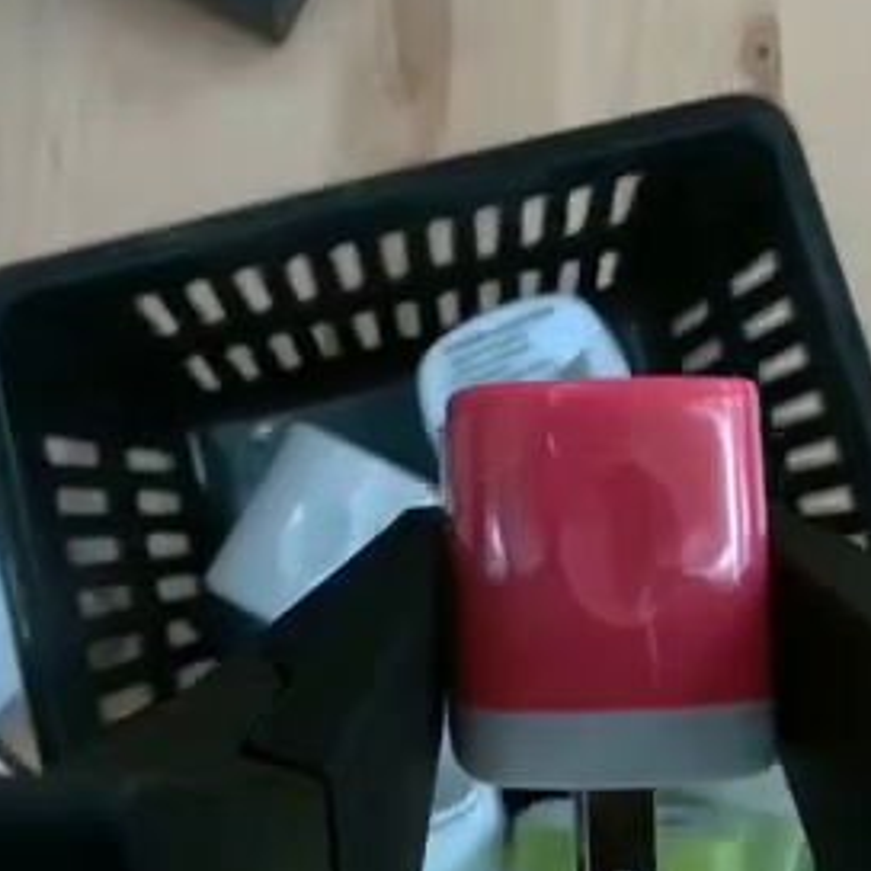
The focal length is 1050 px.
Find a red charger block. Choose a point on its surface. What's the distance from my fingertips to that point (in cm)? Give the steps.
Where the fingertips would meet: at (627, 571), depth: about 10.9 cm
Red charger block: at (603, 472), depth: about 8.9 cm
Ahead = object depth - fingertip depth = 8.9 - 10.9 = -2.0 cm
Right of the fingertips: about -0.4 cm
Down from the fingertips: about -1.2 cm
Distance = sqrt(ahead^2 + right^2 + down^2) = sqrt((-2.0)^2 + (-0.4)^2 + (-1.2)^2) = 2.4 cm
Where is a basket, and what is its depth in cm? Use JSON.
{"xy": [203, 331], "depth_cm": 15.3}
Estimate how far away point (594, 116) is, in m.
0.198
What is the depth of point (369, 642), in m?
0.076
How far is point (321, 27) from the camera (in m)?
0.197
